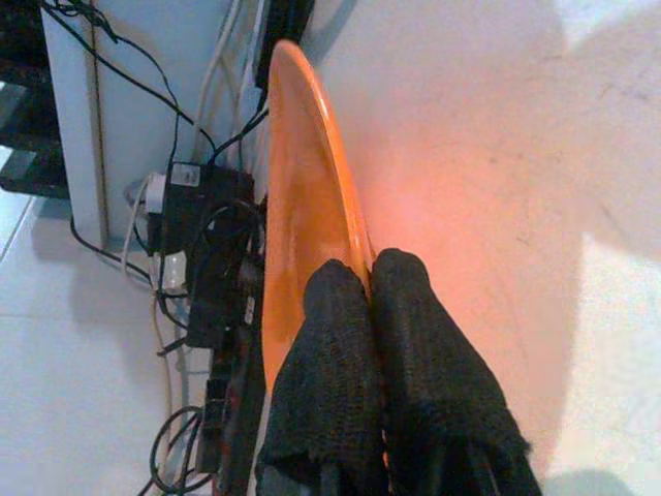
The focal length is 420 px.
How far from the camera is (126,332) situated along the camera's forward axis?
59.3 centimetres

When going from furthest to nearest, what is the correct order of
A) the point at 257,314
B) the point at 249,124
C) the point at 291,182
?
the point at 249,124, the point at 257,314, the point at 291,182

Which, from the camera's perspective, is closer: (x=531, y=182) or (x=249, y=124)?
(x=531, y=182)

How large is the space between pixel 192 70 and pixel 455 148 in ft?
1.342

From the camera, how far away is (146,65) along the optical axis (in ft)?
1.481

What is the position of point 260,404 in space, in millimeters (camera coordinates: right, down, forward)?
(-69, 145, 389)

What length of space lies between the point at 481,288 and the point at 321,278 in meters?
0.063

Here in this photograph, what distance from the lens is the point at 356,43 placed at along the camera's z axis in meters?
0.257

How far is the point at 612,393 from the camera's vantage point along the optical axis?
0.288 feet

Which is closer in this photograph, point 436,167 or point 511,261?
point 511,261

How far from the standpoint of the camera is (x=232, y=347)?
38.1cm

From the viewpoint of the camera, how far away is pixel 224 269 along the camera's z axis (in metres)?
0.437

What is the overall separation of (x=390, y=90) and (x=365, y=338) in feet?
0.543

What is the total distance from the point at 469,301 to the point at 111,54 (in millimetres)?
473

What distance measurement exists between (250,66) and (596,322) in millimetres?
460

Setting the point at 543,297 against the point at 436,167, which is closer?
the point at 543,297

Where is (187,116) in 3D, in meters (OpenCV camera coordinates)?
(-0.179, -0.163, 0.505)

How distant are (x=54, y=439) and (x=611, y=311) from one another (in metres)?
0.610

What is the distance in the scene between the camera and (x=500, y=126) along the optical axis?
128 mm

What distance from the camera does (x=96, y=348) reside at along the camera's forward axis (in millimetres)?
571

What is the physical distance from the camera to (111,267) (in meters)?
0.638

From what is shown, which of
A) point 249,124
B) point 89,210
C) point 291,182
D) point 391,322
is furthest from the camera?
point 89,210

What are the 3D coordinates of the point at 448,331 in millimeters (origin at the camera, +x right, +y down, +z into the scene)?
(19, 14, 70)
